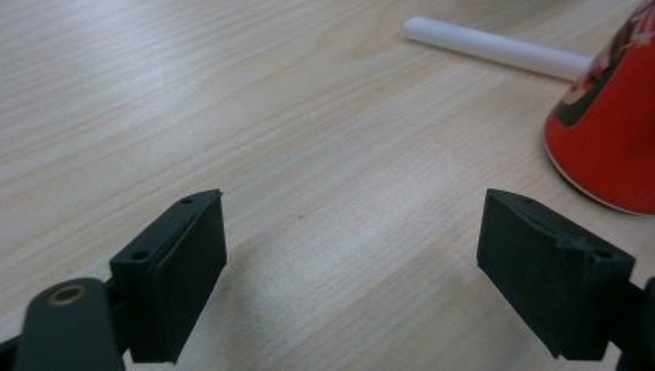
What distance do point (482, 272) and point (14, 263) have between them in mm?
153

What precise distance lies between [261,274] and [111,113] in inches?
3.88

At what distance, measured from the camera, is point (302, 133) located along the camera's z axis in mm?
139

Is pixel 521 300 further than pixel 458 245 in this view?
No

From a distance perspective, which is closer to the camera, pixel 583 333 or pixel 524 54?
pixel 583 333

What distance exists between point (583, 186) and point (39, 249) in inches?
7.52

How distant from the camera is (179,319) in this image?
0.068 metres

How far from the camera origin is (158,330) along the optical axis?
63 millimetres

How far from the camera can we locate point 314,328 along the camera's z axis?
100mm

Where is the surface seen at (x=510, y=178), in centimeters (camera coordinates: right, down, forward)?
(7.1, -0.3, 12.9)

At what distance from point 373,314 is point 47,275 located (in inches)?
4.11

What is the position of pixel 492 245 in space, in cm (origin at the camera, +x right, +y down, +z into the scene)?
(4.3, 1.5, 8.6)

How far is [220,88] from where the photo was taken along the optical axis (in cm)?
15.1

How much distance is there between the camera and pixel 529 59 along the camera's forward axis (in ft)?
0.514

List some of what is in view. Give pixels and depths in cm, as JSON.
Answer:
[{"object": "white plastic straw", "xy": [496, 47], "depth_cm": 15.9}, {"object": "red metal drink can", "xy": [610, 130], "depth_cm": 10.9}]

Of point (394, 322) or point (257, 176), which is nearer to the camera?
point (394, 322)

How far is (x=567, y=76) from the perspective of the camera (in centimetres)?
15.5

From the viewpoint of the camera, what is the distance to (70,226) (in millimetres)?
116
